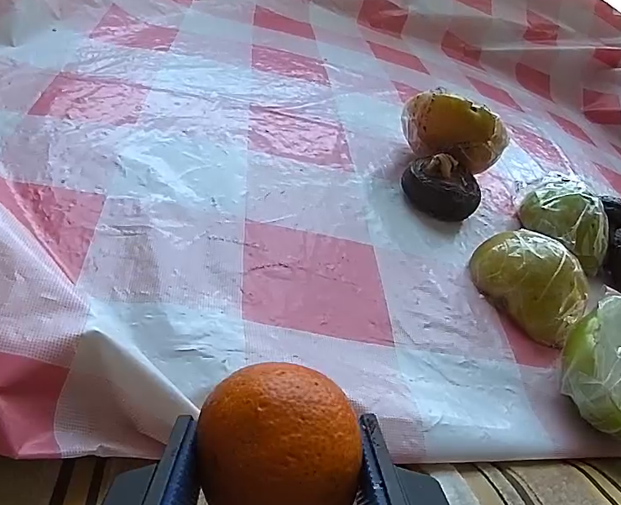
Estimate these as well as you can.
[INFO] distance camera to the spot at (x=470, y=1): 59.5 centimeters
[INFO] nearest pick (the spot at (x=531, y=307), the spot at (x=148, y=249)): the spot at (x=148, y=249)
[INFO] line length the spot at (x=57, y=61) to the spot at (x=470, y=1): 52.7 centimeters
[INFO] distance from the spot at (x=148, y=249) to the spot at (x=308, y=221): 7.3 centimeters
[INFO] camera range to the spot at (x=148, y=186): 20.8 centimeters
[INFO] 3D distance between the spot at (x=375, y=154) and the spot at (x=531, y=307): 12.7 centimeters
